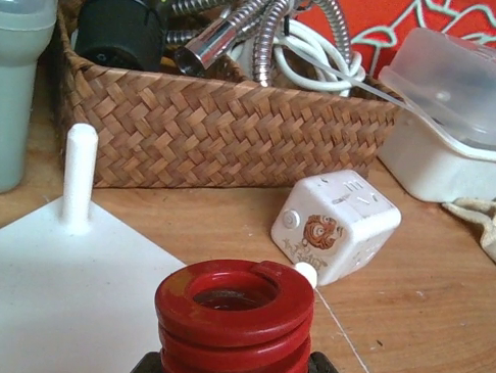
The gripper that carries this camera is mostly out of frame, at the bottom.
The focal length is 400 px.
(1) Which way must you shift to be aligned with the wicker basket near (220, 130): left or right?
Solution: left
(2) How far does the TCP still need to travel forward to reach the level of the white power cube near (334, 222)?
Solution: roughly 15.0 centimeters
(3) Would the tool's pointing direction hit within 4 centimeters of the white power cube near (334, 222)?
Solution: no
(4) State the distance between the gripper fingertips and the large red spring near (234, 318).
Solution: roughly 3.5 centimeters
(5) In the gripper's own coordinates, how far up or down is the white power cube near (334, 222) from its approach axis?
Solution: down 2.8 centimeters
